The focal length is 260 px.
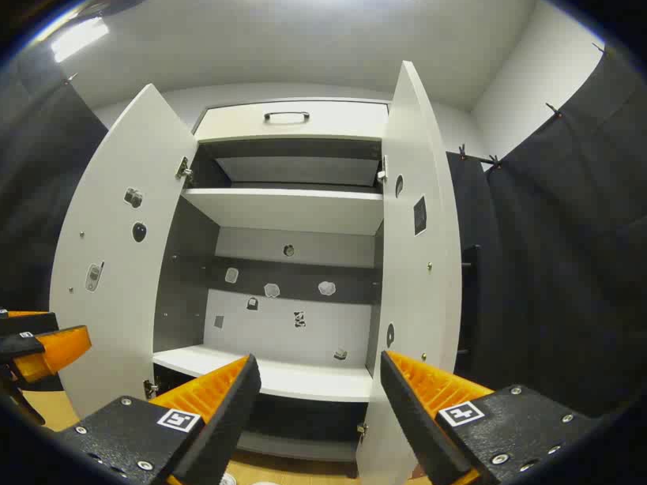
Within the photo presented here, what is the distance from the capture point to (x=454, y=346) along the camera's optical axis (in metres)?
0.173

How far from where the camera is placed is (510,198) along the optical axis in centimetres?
88.3

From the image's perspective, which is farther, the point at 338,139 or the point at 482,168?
the point at 482,168

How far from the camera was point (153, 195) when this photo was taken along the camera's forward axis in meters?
0.423

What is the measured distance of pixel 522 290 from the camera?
731 millimetres

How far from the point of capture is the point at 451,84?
1.637 m

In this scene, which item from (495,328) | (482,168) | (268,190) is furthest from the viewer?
(482,168)

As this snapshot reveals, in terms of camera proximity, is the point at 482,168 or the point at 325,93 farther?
the point at 325,93

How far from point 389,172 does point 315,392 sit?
50.5 cm

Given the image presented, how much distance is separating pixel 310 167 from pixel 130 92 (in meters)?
2.687

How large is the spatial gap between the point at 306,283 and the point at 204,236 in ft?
1.123

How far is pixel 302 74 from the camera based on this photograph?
1820mm

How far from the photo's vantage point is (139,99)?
302 mm

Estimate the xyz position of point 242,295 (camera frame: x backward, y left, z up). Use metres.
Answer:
(-0.725, 0.244, -0.186)

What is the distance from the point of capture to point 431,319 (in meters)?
0.206

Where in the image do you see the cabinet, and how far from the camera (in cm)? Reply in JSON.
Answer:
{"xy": [288, 212], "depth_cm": 63.2}

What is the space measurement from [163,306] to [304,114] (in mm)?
639

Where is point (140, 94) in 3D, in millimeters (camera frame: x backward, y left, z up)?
(-301, 346, 318)
